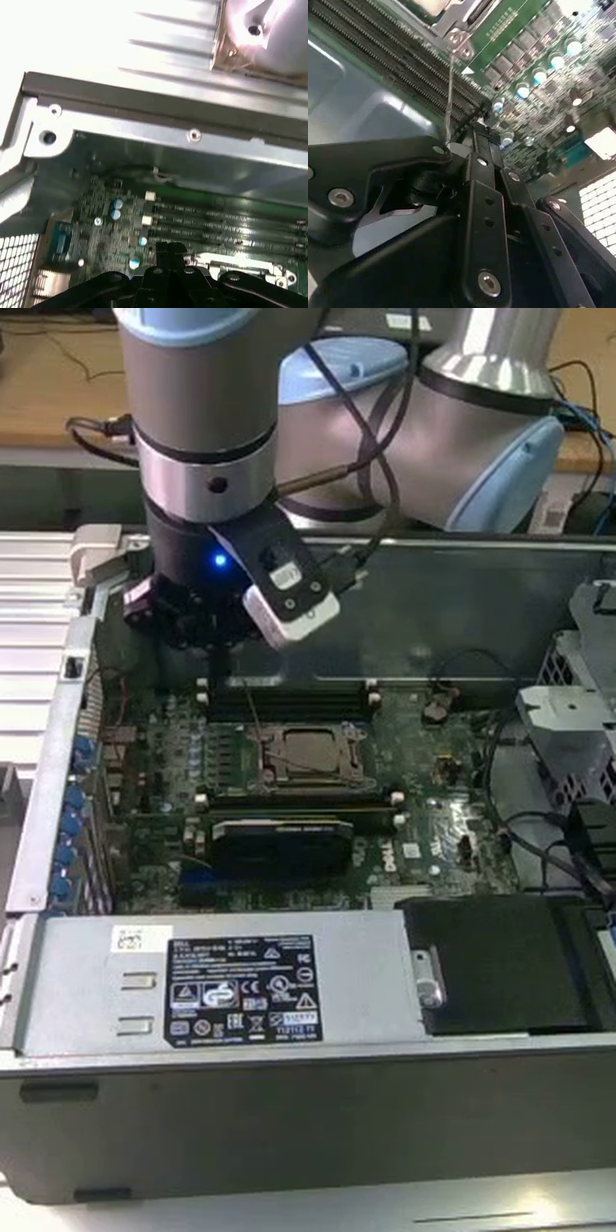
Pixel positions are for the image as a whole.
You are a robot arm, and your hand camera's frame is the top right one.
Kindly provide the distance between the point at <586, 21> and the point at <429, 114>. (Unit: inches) 4.9 in.
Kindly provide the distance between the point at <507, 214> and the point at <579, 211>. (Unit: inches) 4.3 in.
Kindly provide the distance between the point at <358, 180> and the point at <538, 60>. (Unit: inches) 5.9 in.
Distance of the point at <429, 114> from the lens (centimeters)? 22.9 cm.
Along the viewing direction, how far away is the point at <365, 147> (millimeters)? 90 mm.
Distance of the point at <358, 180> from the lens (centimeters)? 7.6 cm.
